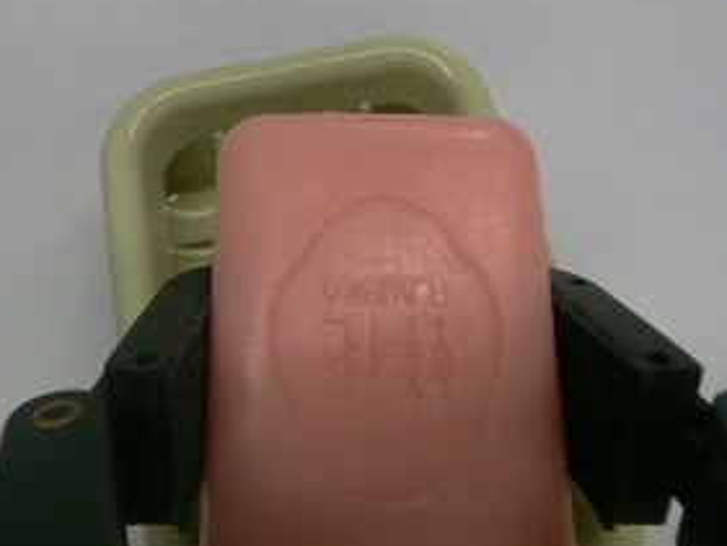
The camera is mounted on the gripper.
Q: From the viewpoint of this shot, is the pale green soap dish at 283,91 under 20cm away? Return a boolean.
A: True
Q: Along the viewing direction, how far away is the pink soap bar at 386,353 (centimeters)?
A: Around 8cm
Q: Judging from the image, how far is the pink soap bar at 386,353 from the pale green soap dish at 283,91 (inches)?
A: Around 3in
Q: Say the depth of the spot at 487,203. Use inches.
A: Around 3in
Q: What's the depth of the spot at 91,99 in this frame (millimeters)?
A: Around 153mm
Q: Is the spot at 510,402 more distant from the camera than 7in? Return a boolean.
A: False
